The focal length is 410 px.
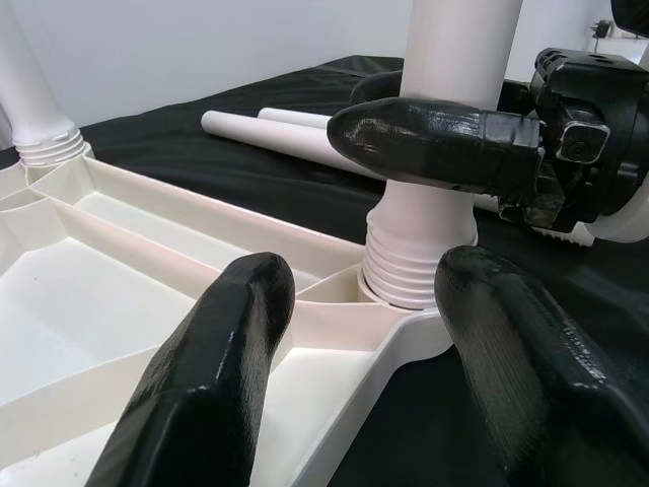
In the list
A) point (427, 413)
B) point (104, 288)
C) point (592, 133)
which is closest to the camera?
point (592, 133)

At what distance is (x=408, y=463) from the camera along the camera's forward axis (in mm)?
159

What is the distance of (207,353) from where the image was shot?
0.199 ft

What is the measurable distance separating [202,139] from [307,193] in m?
0.209

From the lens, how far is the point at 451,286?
9.2 centimetres

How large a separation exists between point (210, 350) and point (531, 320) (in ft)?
0.163

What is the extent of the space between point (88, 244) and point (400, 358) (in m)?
0.227

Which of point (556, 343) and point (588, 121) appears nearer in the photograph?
point (556, 343)

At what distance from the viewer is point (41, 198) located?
29.6 centimetres

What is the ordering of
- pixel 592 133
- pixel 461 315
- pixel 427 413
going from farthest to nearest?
pixel 427 413 → pixel 592 133 → pixel 461 315

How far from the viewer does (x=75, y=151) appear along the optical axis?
1.114 ft

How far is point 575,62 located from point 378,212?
85mm

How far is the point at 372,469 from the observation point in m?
0.157

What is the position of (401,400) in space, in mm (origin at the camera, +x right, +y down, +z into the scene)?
(33, 68, 181)

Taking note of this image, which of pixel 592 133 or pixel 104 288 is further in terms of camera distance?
pixel 104 288

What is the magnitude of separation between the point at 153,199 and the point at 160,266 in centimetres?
8.7

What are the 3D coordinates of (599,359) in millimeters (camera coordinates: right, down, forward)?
(39, 16, 58)

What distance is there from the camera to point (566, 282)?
0.786ft

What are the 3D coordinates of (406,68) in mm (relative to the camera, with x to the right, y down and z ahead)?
(27, -60, 139)

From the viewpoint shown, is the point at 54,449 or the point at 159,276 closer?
the point at 54,449

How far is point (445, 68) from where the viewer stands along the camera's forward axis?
0.129 m

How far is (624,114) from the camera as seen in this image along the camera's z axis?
12.3 centimetres
